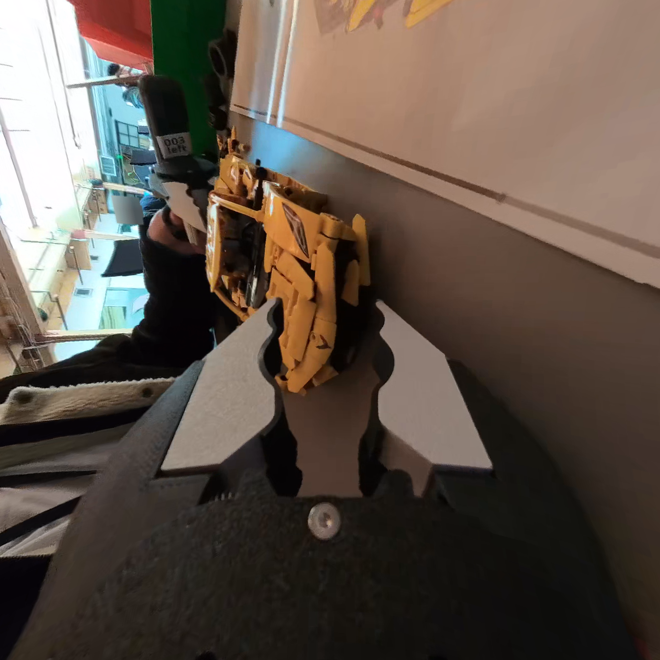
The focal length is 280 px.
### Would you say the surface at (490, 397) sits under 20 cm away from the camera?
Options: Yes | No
Yes

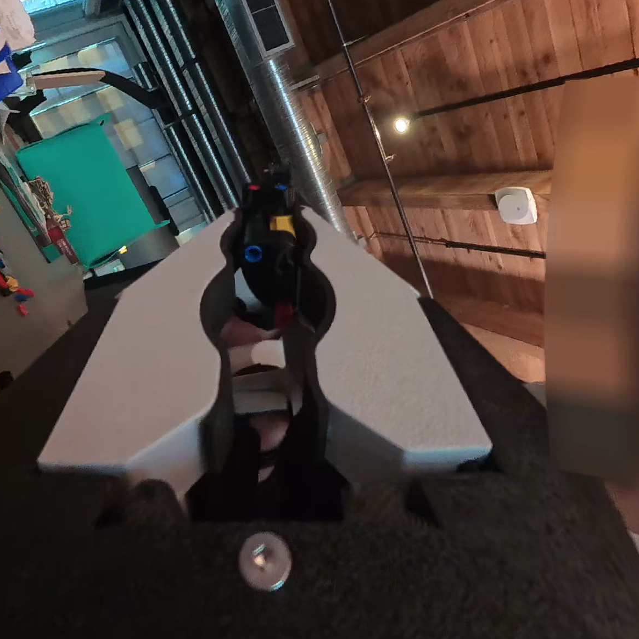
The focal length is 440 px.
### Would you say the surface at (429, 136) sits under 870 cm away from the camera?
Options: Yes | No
Yes

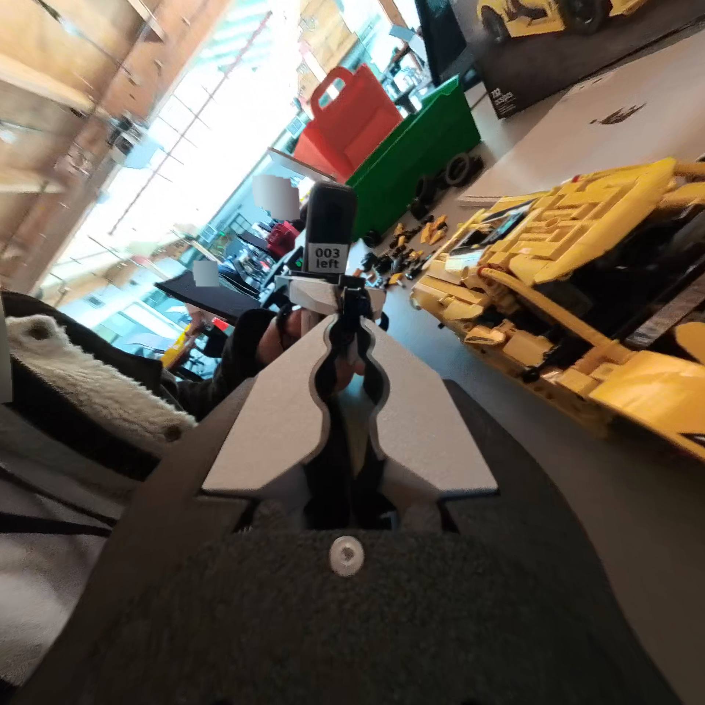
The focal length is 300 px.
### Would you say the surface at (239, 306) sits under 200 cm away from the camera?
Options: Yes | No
Yes

